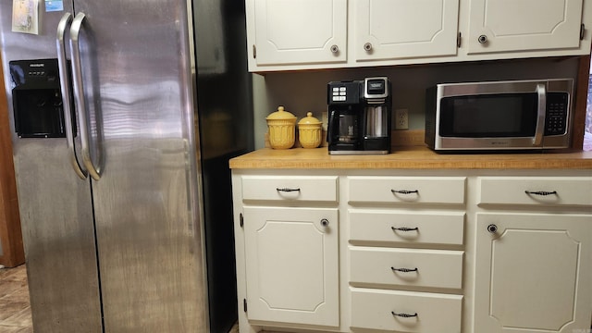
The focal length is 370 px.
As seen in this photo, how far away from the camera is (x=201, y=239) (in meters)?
1.60

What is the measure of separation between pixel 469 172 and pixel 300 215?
28.3 inches

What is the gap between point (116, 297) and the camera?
1687 millimetres

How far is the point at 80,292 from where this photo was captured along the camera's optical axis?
172 centimetres

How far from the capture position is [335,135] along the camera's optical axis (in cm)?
181

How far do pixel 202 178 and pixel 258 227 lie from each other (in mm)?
334

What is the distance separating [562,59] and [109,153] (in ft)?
7.21

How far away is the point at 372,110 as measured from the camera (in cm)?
179

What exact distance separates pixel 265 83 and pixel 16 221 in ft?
6.97

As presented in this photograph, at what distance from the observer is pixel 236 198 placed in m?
1.69

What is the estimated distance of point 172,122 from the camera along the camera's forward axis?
5.00 ft

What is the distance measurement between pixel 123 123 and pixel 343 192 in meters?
0.97

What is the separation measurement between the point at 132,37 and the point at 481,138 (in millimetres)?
1529

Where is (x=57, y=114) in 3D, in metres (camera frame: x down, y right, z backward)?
(-0.23, -1.03, -1.62)

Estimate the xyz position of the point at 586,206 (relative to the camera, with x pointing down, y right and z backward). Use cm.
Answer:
(16, 113, -145)

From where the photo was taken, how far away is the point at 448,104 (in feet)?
5.46

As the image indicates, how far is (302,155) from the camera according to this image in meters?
1.75

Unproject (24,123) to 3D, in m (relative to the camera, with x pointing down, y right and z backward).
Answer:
(-0.19, -1.19, -1.64)
